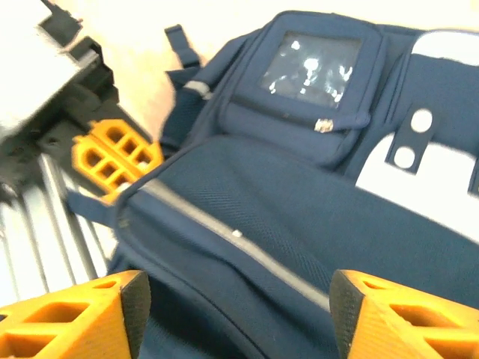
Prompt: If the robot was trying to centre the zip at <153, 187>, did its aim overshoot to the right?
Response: Yes

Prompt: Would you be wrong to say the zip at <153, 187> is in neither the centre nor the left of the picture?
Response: Yes

